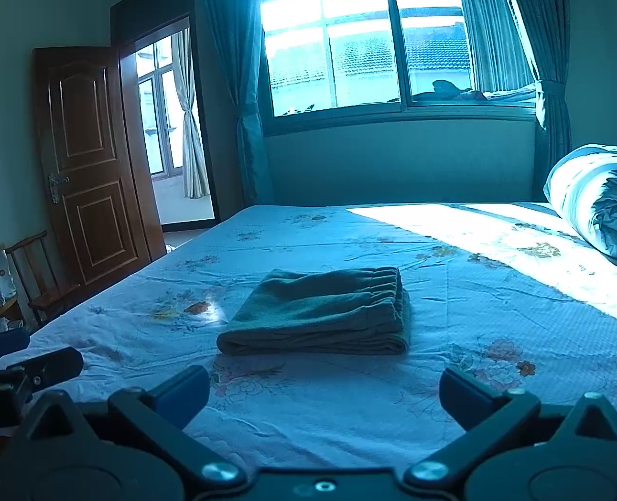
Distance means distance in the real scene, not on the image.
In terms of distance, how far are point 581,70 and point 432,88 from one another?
3.313 ft

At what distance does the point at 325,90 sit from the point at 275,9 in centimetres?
67.8

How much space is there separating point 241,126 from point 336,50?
79.2 centimetres

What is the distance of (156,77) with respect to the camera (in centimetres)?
385.9

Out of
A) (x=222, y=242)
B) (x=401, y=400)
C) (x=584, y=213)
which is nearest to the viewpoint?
(x=401, y=400)

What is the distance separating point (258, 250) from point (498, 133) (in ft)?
4.798

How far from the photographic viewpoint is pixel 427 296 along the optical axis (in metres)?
0.647

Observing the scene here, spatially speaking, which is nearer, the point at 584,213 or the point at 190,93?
the point at 584,213

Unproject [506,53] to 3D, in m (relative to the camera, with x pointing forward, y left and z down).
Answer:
(1.784, -1.244, -1.328)

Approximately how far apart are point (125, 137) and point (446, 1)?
2484 mm

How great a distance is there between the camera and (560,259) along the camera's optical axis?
0.711 m

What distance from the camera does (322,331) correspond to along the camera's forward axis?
1.702 ft

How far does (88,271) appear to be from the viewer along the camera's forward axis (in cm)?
209.5

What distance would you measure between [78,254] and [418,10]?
277.2 cm

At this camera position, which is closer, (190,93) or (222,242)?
(222,242)

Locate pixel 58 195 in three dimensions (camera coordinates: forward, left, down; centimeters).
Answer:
(188.0, 162.9, -40.5)

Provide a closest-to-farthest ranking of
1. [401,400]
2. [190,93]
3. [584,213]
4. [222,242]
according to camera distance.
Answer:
1. [401,400]
2. [584,213]
3. [222,242]
4. [190,93]

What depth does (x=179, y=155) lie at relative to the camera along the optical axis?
4070 mm

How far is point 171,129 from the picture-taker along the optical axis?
13.142 ft

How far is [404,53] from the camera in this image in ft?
5.774

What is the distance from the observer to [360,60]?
198.1 centimetres

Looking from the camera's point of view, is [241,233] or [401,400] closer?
[401,400]

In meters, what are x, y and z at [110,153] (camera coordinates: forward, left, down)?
(2.258, 1.458, -0.748)
